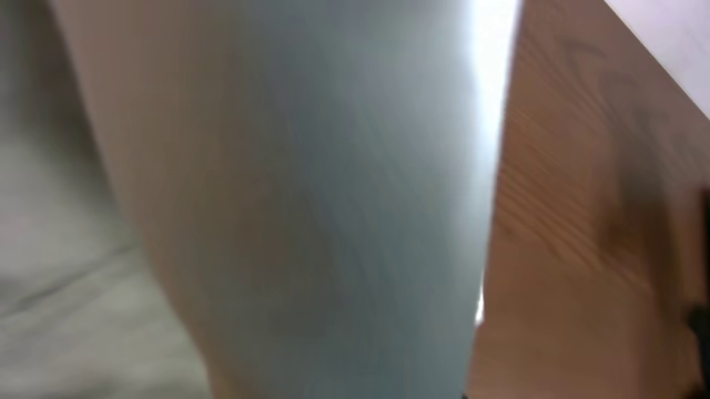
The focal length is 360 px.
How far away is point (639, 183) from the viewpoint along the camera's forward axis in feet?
1.756

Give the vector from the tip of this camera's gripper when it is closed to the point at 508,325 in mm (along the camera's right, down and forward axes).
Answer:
(165, 102, 293)

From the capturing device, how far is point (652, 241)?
22.03 inches

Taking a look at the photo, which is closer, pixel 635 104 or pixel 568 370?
pixel 568 370

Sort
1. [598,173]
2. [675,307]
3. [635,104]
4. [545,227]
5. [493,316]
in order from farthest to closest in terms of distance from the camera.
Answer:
[675,307] > [635,104] > [598,173] > [545,227] > [493,316]

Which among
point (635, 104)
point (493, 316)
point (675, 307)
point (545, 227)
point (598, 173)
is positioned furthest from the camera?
point (675, 307)

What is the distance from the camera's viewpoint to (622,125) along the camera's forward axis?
0.509 meters

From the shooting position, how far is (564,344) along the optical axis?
441 mm

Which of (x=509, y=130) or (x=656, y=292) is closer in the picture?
(x=509, y=130)

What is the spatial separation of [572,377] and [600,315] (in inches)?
3.73

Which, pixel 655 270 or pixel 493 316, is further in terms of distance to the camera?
pixel 655 270

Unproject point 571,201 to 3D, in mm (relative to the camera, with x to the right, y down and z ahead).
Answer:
(269, 1, 448)

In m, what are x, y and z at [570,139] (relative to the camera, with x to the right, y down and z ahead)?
(0.266, -0.076, 0.445)

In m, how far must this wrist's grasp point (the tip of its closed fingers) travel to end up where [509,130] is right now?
0.352

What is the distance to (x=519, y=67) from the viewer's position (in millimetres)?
395

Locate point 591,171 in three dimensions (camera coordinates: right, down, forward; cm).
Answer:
(30.8, -3.8, 46.9)

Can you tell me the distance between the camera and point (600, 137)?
1.577ft

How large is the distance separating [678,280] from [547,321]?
0.370m

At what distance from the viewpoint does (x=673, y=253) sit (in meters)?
0.599

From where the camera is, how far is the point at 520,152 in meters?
0.397

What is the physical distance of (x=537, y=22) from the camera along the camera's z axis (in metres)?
0.410

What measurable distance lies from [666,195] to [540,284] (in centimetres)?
35.2

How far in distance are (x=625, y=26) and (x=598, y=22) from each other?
6.9cm

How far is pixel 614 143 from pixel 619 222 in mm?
112

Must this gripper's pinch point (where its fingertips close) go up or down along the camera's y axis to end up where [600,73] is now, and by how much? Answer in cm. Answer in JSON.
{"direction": "up", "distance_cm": 20.4}

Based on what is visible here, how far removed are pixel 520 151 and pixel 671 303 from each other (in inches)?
17.99
